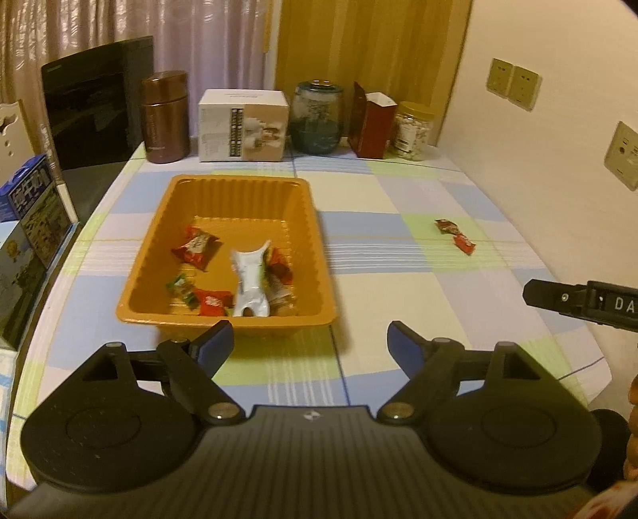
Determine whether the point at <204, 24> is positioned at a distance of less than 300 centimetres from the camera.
Yes.
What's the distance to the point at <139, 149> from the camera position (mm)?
Somewhere near 617 millimetres.
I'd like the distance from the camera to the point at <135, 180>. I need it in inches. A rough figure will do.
20 inches, roughly.
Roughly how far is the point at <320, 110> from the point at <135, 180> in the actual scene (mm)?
They're about 417 millimetres apart.
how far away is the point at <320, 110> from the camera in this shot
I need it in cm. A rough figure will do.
Maybe 59 centimetres.
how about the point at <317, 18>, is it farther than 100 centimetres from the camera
No.
